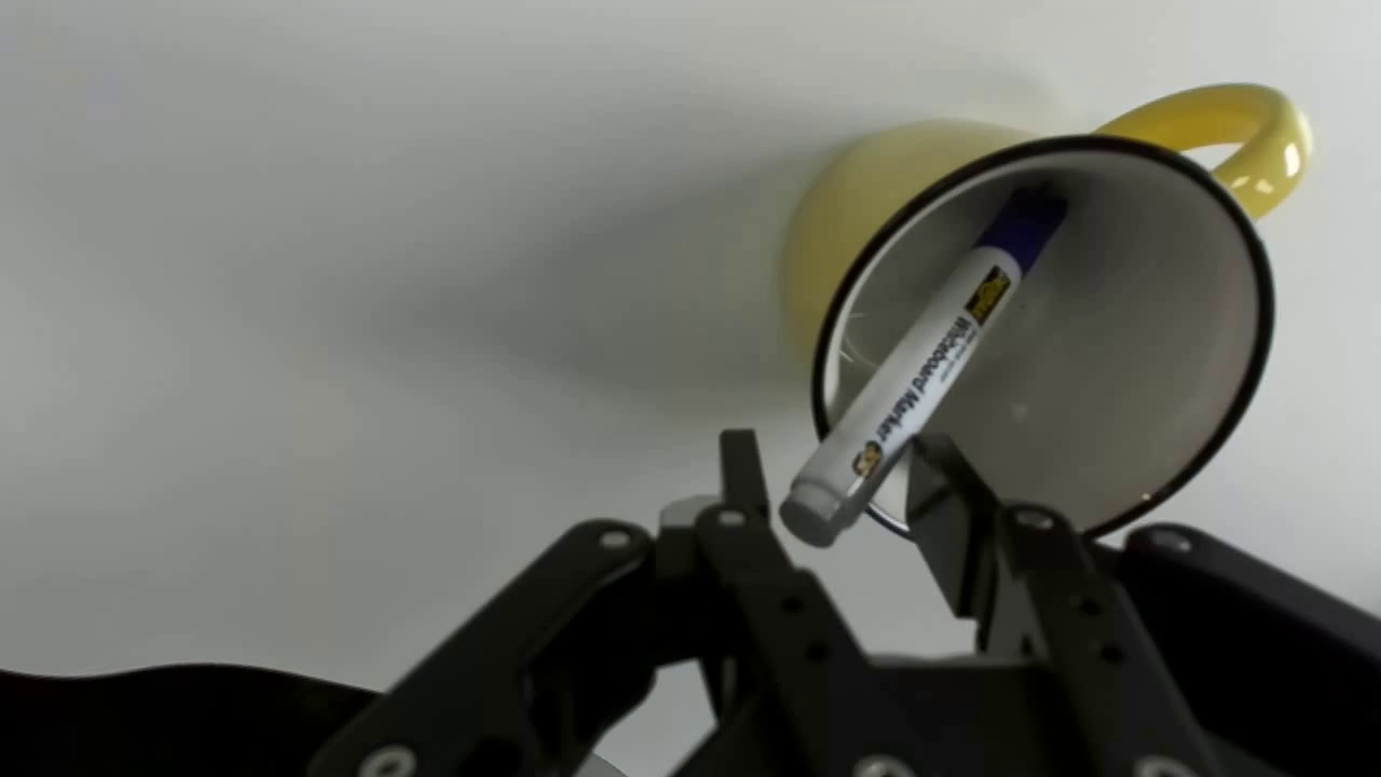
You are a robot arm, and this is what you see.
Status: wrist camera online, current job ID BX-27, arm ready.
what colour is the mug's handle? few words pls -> Bright yellow
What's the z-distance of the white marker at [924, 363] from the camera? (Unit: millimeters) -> 166 mm
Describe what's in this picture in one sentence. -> A black gripper has its jaws around the end of a whiteboard marker that is leaning in a yellow mug on a white surface.
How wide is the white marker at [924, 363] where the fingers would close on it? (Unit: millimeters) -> 14 mm
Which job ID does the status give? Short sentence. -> The current job ID is BX-27.
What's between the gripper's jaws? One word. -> Marker
